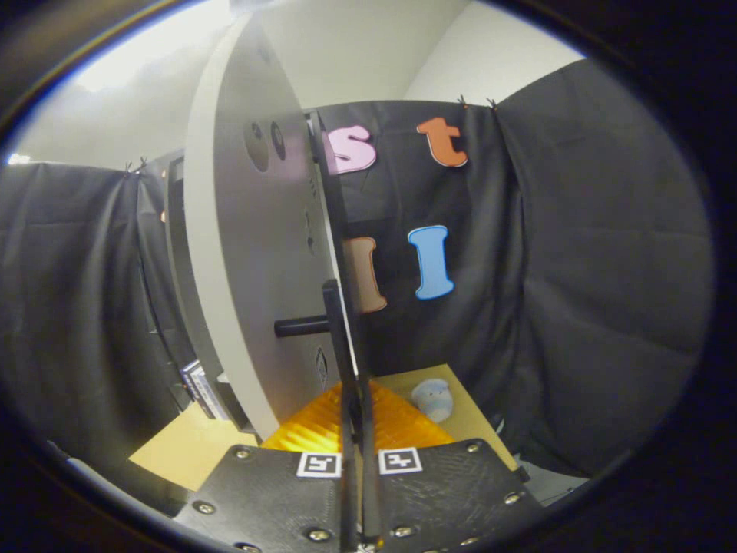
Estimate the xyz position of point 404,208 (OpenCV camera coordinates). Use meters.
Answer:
(0.131, -0.282, 0.874)

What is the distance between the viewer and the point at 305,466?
0.184 ft

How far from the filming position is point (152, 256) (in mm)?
829

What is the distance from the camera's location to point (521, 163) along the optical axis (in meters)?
0.800

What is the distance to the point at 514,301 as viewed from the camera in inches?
37.57

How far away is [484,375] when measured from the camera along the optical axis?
1.017 meters

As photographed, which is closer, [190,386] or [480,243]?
[190,386]

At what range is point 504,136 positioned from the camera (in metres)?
0.825

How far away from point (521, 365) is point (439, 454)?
123.3cm

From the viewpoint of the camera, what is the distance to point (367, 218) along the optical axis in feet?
2.865

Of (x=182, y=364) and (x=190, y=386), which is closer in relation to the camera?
(x=190, y=386)

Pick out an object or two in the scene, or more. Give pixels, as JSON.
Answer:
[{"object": "dark bar handle", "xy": [302, 326]}, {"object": "cabinet", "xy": [179, 307]}]

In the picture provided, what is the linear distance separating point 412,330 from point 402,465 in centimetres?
91.7

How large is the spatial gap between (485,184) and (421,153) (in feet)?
0.955

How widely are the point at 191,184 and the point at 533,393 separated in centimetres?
135.8

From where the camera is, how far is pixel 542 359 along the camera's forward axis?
0.854 metres

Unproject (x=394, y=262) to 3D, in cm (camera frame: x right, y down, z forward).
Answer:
(9.6, -5.9, 90.0)

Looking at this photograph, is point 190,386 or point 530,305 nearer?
point 190,386
